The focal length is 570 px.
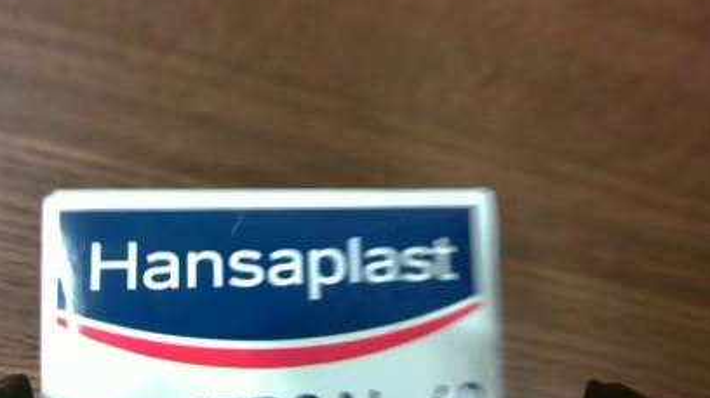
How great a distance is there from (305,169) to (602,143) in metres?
0.085

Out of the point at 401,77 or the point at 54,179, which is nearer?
the point at 54,179

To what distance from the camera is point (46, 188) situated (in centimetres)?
12.6

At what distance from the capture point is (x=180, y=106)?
0.445ft

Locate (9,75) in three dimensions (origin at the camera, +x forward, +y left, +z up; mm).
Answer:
(127, 81, 29)

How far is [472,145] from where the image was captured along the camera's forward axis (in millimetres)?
152

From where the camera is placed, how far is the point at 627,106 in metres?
0.165

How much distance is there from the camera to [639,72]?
6.59 inches

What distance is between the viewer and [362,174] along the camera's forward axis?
0.145m

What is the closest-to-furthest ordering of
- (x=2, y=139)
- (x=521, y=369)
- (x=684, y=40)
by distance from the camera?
(x=2, y=139) → (x=521, y=369) → (x=684, y=40)

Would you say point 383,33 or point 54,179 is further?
point 383,33

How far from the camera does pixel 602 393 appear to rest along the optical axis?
3.64 inches

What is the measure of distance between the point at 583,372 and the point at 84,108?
144 mm

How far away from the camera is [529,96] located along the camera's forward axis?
0.158 metres

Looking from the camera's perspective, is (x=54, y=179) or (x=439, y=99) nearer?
(x=54, y=179)

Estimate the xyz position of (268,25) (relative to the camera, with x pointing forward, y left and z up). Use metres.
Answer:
(0.144, 0.022, 0.045)

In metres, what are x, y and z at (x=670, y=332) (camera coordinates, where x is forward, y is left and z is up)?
(0.160, -0.087, -0.037)

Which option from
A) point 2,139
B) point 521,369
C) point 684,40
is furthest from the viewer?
point 684,40

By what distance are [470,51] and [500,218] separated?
0.046m

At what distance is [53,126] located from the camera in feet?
0.421

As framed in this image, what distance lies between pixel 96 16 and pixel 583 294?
0.473 ft

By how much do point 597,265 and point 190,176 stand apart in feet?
0.362

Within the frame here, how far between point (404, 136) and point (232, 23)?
5.3 centimetres
